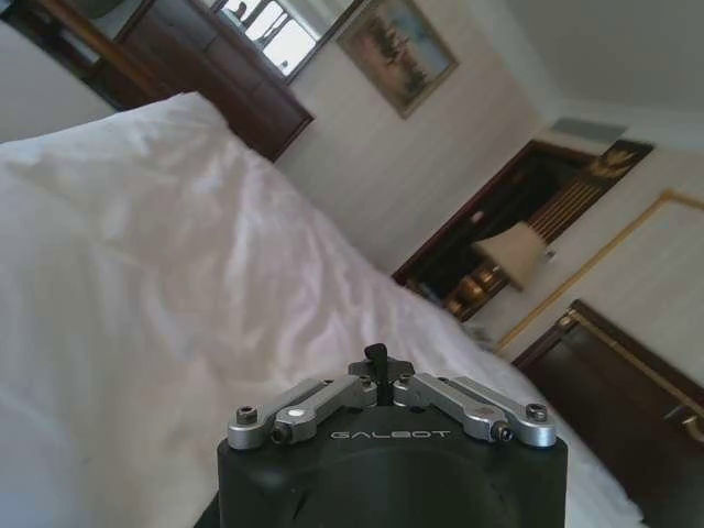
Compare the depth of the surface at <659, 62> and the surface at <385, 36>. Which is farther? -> The surface at <385, 36>.
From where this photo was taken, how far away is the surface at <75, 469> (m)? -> 0.23m.
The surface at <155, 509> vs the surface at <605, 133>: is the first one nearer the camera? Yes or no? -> Yes.
